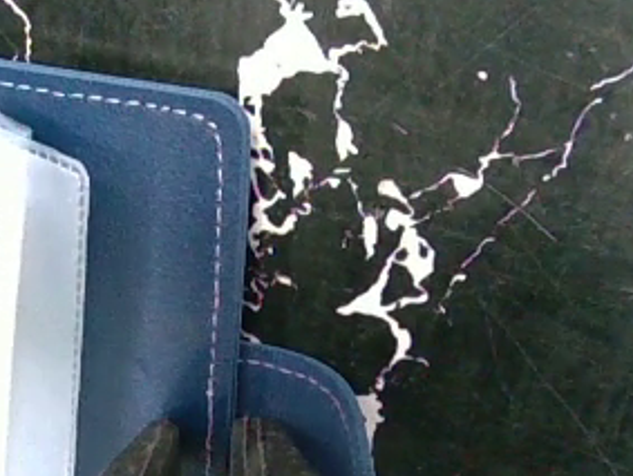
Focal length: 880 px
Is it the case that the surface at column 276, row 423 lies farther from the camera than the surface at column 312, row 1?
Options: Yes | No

Yes

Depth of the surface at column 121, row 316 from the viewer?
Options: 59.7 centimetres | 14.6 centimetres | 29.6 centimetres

14.6 centimetres

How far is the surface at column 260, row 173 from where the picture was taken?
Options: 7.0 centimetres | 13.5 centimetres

13.5 centimetres

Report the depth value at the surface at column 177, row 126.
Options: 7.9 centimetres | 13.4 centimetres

13.4 centimetres

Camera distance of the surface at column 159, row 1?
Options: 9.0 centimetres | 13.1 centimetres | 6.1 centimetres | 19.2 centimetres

13.1 centimetres

